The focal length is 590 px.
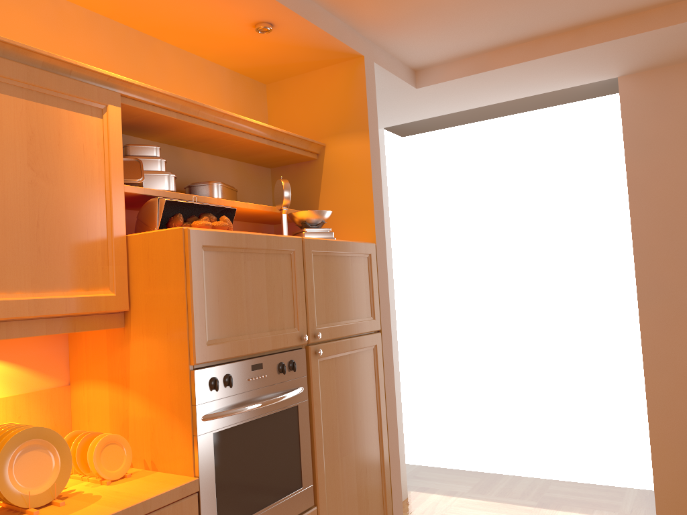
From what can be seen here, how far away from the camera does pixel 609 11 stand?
2769 millimetres

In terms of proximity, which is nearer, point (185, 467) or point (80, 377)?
point (185, 467)

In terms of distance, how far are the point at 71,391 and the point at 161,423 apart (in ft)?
1.47

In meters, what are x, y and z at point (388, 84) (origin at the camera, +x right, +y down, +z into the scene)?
(0.25, -0.96, 3.28)

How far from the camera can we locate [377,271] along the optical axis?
9.20ft

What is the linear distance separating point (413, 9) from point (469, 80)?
79cm

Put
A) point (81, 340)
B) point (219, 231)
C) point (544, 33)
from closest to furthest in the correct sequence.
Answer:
point (219, 231)
point (81, 340)
point (544, 33)

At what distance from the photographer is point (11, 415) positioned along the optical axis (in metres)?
1.88

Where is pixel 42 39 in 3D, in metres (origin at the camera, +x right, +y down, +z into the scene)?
(-1.05, -0.76, 2.08)

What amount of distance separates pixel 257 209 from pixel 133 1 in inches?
36.2

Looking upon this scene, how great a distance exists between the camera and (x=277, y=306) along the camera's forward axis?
7.03ft

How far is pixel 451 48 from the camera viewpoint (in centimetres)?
309

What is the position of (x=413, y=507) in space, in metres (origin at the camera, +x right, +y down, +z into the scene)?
(0.47, 1.68, 4.00)

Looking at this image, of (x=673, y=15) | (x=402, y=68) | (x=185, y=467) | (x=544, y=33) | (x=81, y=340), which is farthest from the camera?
(x=402, y=68)

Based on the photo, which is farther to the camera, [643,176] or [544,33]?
[643,176]

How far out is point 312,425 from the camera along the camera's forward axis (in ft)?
7.43

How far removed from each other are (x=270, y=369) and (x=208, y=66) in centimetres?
153

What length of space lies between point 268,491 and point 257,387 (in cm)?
35

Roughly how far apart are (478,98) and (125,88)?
230cm

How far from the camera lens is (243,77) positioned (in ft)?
9.88

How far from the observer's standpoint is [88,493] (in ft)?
5.43

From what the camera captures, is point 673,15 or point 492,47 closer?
point 673,15

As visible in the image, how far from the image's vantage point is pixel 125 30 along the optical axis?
240cm
